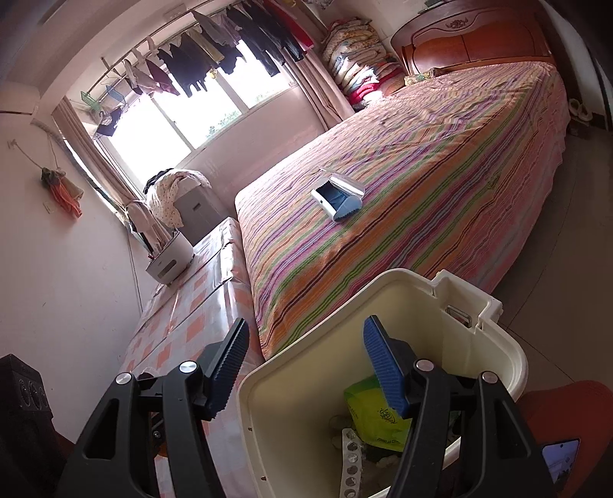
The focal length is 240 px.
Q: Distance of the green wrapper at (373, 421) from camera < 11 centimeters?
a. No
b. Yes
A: a
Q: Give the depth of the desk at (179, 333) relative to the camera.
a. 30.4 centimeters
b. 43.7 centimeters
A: b
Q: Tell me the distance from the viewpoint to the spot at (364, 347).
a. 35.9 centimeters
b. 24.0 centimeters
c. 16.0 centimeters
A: b
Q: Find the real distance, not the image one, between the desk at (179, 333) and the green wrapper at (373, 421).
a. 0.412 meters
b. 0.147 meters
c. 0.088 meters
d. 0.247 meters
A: a
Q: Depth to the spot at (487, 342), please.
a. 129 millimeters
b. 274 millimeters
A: a
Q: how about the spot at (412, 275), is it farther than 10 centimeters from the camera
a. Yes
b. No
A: a
